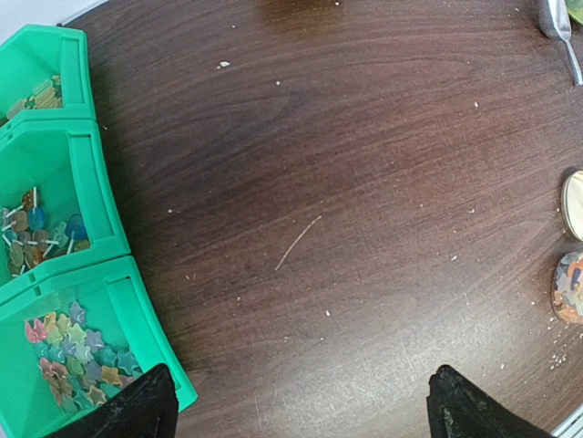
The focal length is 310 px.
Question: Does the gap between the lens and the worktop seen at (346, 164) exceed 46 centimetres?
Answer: No.

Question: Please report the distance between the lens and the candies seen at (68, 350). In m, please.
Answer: 0.213 metres.

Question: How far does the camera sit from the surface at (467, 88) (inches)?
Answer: 10.4 inches.

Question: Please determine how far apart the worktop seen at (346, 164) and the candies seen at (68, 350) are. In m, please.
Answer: 0.304 metres.

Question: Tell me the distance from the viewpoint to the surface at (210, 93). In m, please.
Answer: 0.247 metres.

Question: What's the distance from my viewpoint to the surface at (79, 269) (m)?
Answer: 0.169 metres.

